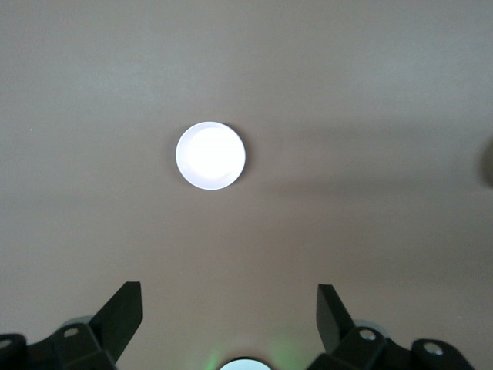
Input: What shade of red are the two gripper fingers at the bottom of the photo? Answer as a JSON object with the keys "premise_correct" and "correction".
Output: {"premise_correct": false, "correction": "The gripper fingers are black, not red."}
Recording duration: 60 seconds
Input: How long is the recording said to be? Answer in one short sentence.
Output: The recording is 60 seconds long.
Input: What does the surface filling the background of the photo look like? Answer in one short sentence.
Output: It is a plain, smooth, greyish-beige surface.
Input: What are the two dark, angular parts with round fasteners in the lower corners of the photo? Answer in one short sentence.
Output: They are the fingers of a gripper.
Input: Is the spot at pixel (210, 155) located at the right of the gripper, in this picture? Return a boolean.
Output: false
